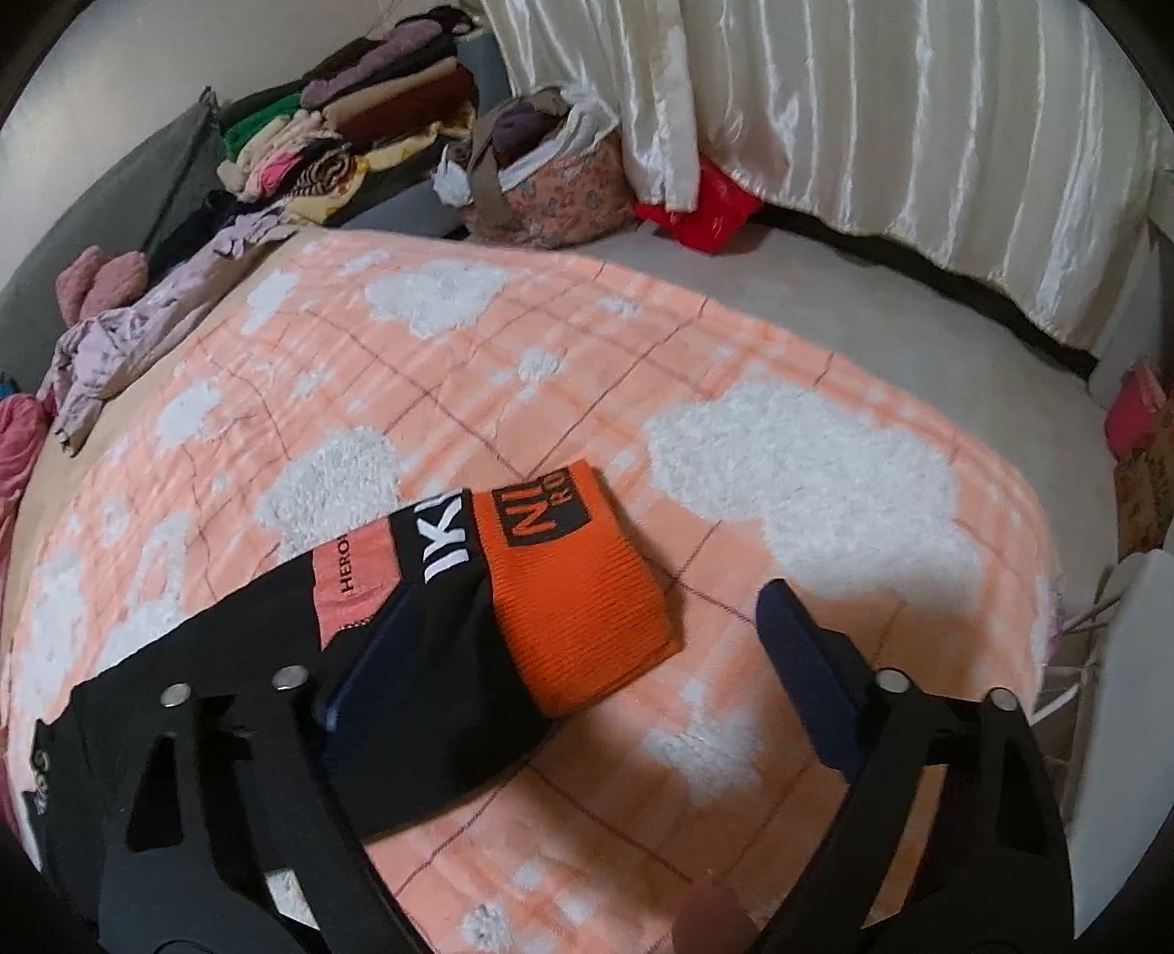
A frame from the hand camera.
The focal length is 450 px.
Measure the width of the orange cuff from the image. Roughly is fine.

5 centimetres

Say the depth of the orange cuff. Roughly is fine.

14 centimetres

